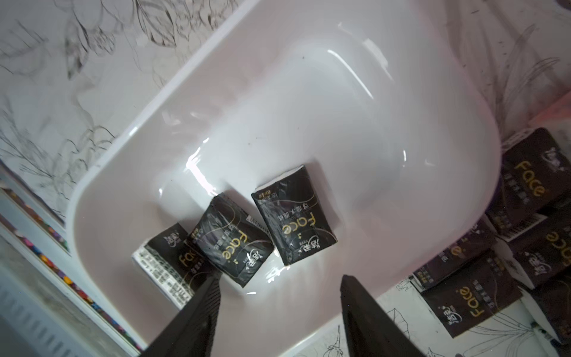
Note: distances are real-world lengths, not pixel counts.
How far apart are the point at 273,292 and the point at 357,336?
123 millimetres

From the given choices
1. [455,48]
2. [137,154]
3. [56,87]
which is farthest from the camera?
[56,87]

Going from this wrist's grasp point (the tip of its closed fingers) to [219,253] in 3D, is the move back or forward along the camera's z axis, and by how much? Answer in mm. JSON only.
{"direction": "forward", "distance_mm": 69}

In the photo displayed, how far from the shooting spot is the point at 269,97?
170 millimetres

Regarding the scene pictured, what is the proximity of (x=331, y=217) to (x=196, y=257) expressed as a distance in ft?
0.398

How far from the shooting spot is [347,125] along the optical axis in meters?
0.168

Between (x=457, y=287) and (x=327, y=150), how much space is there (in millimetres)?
144

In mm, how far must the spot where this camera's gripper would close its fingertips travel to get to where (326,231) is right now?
72

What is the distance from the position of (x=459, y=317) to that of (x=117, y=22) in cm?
36.7

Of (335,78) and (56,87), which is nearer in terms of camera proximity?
(335,78)

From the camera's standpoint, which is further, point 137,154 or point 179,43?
point 179,43

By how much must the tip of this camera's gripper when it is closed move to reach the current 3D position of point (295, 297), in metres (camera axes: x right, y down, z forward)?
(0.013, 0.055, 0.091)

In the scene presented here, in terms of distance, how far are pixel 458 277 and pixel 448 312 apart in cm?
2.8

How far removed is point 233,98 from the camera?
0.553ft

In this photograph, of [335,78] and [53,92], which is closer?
[335,78]

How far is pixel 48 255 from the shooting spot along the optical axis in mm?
211

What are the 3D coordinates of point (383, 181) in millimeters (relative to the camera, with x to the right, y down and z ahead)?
(89, 6, 173)

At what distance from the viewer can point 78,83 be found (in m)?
0.184

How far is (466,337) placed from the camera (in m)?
0.186

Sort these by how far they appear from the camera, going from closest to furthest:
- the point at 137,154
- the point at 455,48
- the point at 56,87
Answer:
the point at 137,154, the point at 455,48, the point at 56,87

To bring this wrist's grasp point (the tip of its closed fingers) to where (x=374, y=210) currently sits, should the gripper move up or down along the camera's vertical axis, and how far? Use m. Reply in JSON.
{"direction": "up", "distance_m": 0.021}

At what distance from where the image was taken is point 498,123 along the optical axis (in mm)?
161

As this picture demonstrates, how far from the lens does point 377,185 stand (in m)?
0.174

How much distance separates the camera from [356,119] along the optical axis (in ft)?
0.548

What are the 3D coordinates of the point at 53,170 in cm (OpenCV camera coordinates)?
(-22.5, -0.4, 19.7)

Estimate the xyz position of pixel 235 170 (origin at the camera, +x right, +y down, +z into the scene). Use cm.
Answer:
(-4.0, -0.3, 18.0)

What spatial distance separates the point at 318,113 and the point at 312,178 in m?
0.051
